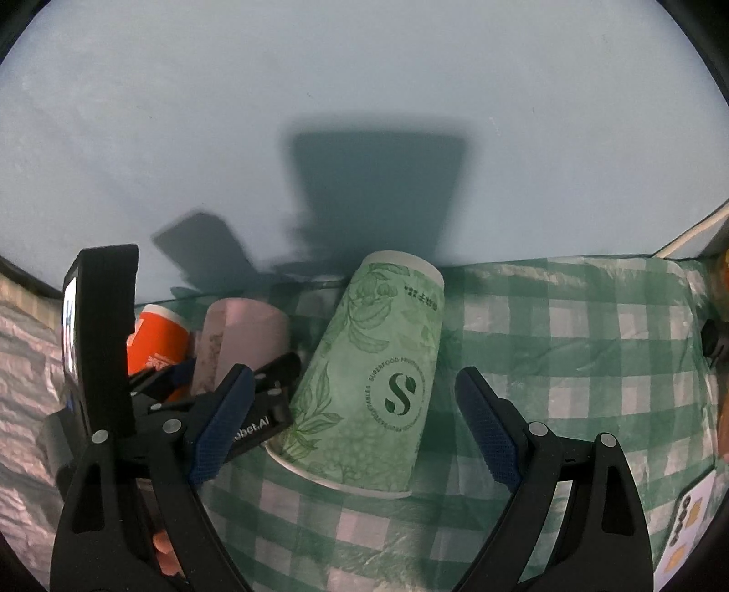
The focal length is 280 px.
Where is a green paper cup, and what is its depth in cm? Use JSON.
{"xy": [360, 401], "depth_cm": 12.0}
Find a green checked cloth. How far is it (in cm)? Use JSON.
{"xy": [593, 346], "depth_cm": 14.8}
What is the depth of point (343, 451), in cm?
10.8
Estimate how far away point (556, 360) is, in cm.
15.6
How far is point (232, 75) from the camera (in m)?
0.076
